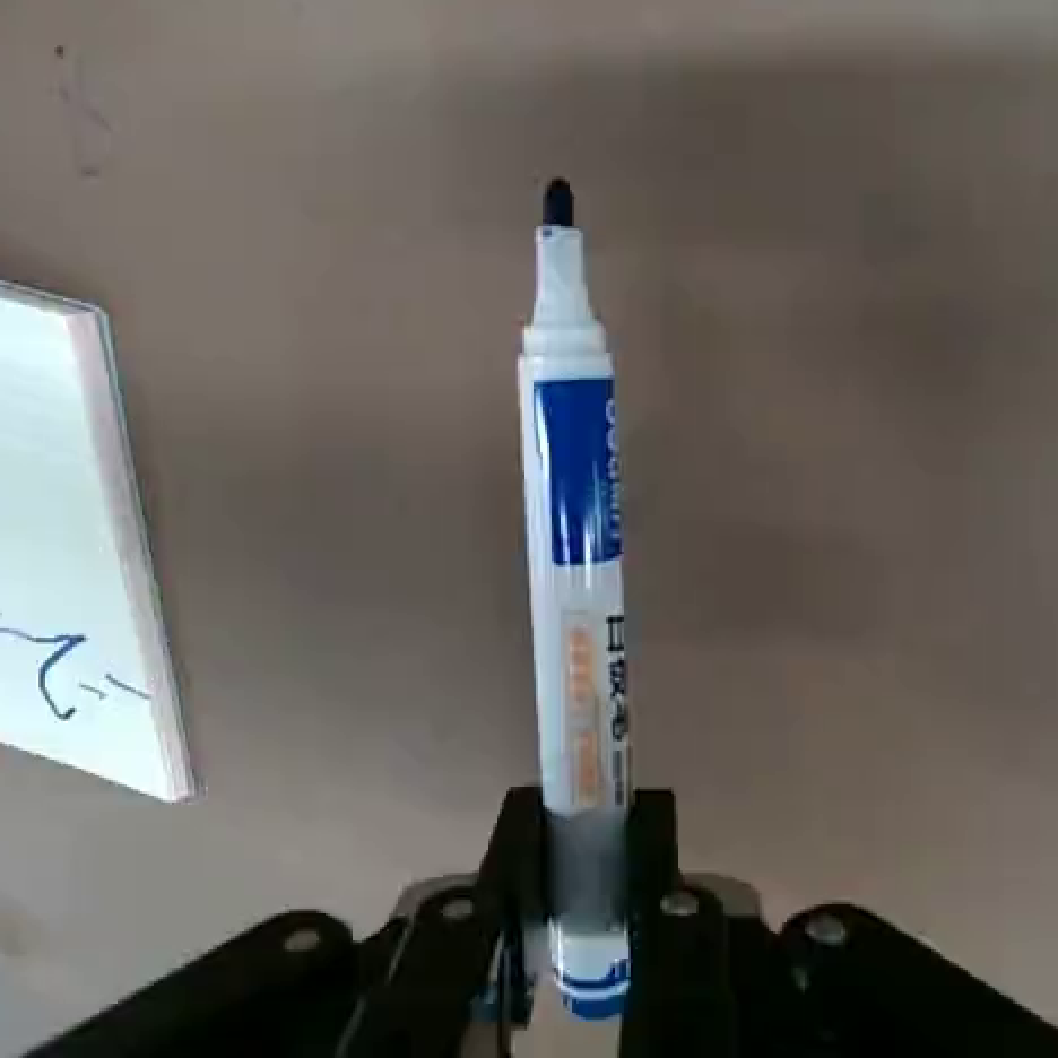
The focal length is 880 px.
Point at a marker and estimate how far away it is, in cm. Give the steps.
Position in the image: (564, 369)
Endpoints: (555, 182), (602, 1017)
Size in pixels = sqrt((602 - 555)**2 + (1017 - 182)**2) = 836 px
Physical size ~ 12.7 cm
Distance from the camera = focal length * physical size / size in pixels = 880 * 12.7 / 836 = 13.4 cm
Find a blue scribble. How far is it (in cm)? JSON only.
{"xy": [66, 640], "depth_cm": 32.8}
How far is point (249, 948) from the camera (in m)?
0.101
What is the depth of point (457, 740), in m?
0.289
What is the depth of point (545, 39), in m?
0.179
